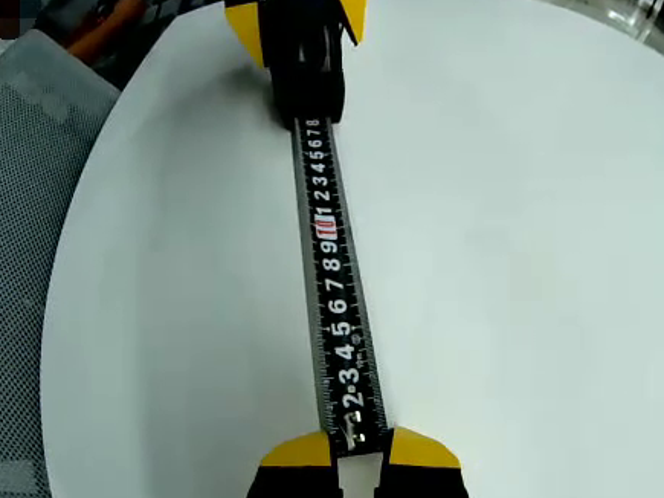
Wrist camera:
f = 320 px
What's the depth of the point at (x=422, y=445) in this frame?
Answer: approx. 8.7 centimeters
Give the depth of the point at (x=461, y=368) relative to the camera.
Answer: approx. 12.9 centimeters
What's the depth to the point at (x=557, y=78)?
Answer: approx. 23.8 centimeters
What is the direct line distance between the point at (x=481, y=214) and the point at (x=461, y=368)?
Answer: approx. 8.5 centimeters
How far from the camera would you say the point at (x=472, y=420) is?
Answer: approx. 11.8 centimeters
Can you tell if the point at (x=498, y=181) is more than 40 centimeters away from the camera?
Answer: no
